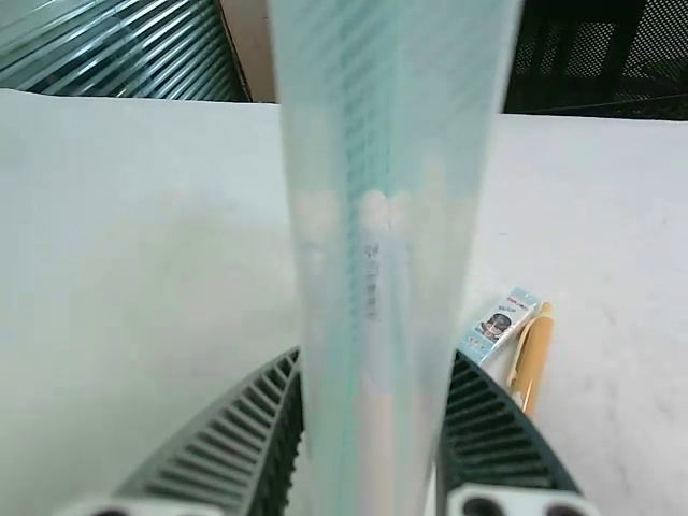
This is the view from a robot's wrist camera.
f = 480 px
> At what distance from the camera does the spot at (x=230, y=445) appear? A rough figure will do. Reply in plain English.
That's 11 cm.
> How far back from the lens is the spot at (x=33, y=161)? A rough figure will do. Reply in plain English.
About 44 cm from the camera.
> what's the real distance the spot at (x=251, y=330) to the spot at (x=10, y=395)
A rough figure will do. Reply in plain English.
I'd say 13 cm.
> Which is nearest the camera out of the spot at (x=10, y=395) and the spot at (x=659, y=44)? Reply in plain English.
That's the spot at (x=10, y=395).
